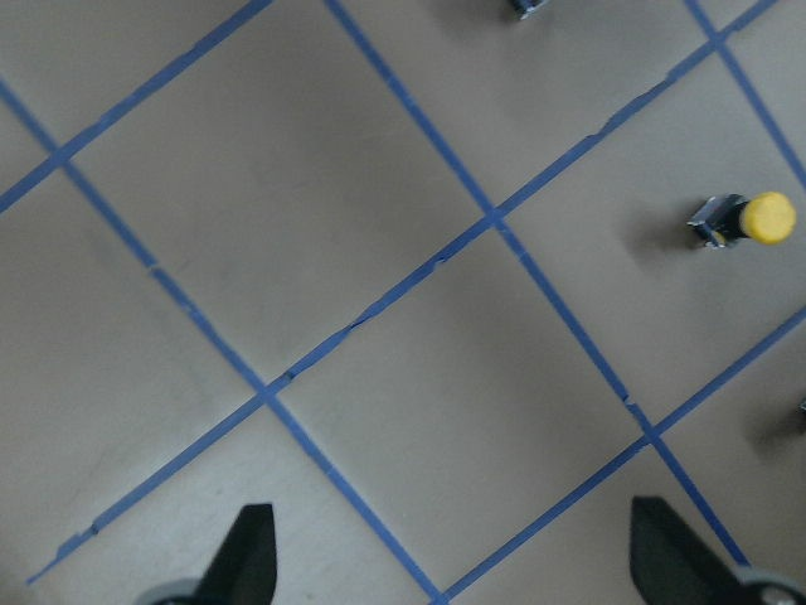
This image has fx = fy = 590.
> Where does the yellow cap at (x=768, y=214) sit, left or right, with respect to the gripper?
Right.
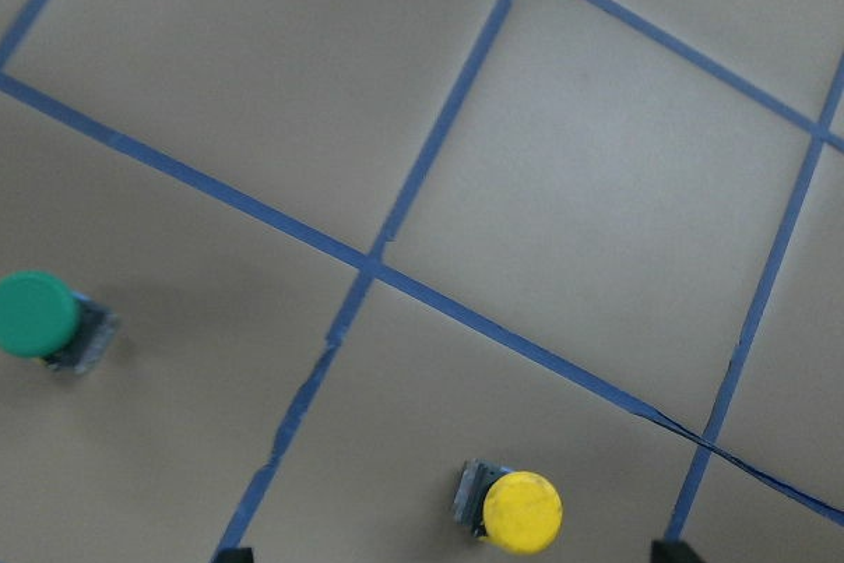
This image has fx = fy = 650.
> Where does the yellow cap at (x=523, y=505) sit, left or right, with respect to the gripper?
Right.
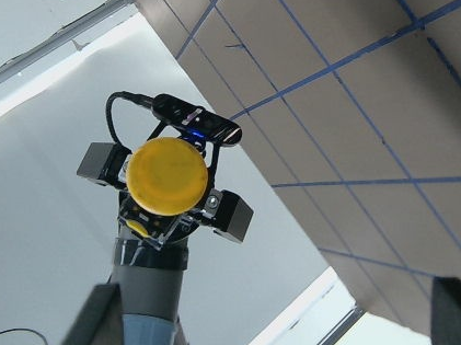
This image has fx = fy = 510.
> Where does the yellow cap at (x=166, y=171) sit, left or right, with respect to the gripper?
Left.
